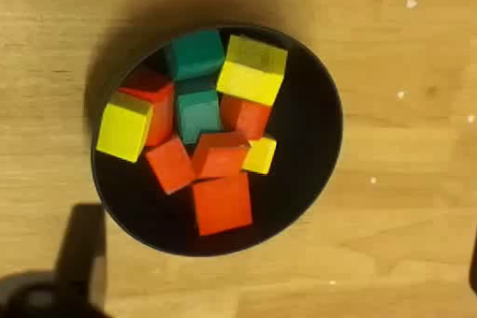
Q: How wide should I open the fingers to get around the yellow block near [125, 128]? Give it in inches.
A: 1.2 in
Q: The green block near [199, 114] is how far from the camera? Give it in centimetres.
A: 48.1 cm
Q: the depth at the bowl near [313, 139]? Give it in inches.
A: 19.7 in
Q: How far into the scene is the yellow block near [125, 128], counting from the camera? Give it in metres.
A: 0.453 m
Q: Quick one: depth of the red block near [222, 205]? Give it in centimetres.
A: 51.2 cm
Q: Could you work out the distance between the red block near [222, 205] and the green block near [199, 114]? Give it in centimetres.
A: 7.4 cm
